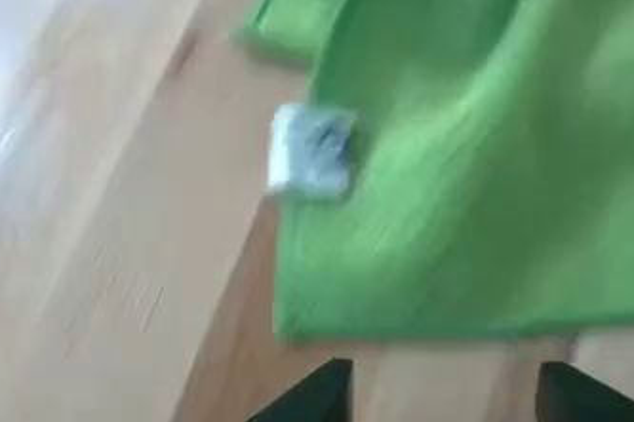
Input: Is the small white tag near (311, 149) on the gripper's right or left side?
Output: left
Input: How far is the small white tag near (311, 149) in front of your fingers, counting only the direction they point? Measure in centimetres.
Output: 6.4 centimetres
